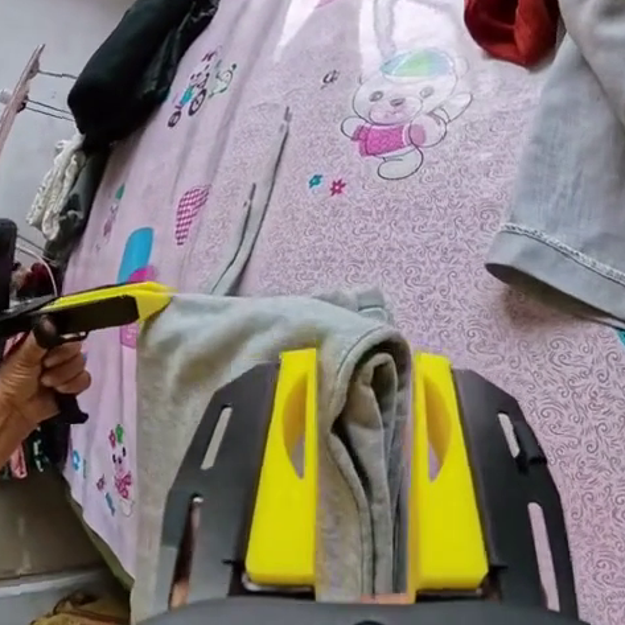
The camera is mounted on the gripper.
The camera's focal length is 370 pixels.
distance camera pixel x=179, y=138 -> 23.3 in
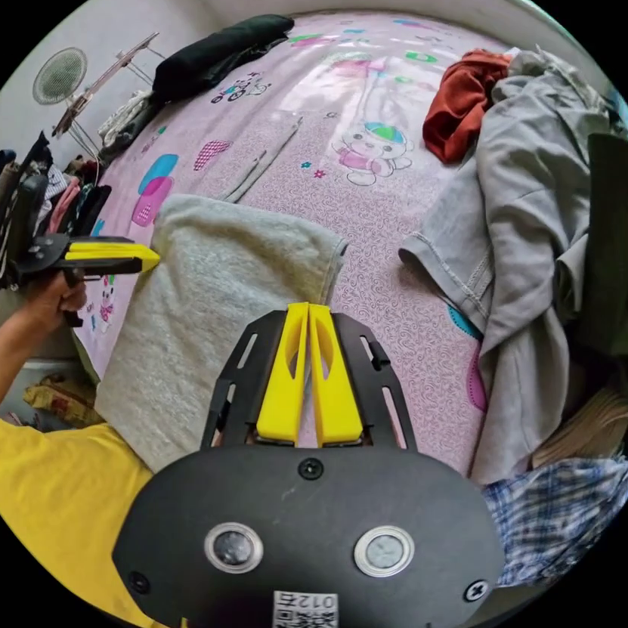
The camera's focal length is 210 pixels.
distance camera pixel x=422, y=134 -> 8.7 in
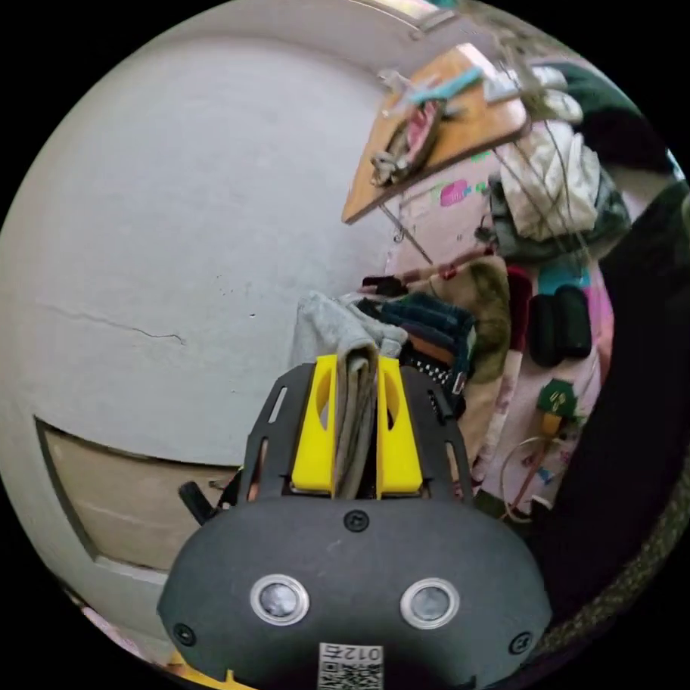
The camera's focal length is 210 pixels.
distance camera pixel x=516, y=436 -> 15.2 in
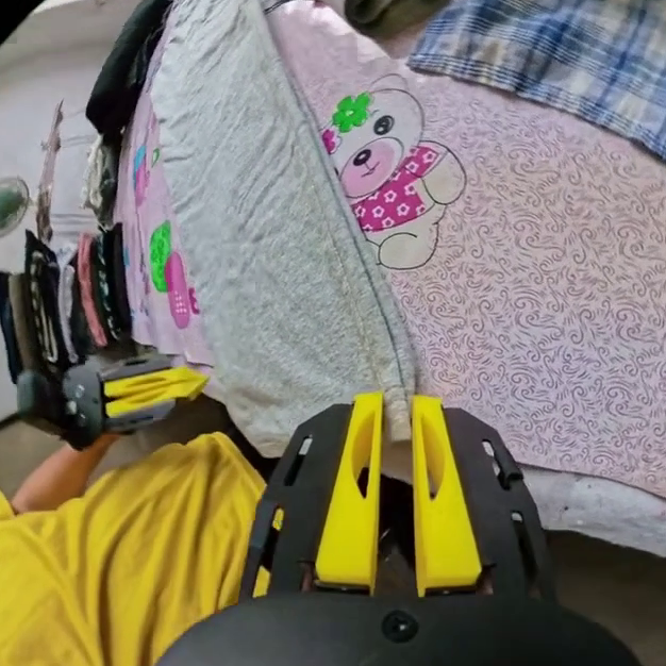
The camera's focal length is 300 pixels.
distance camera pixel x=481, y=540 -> 2.0 in
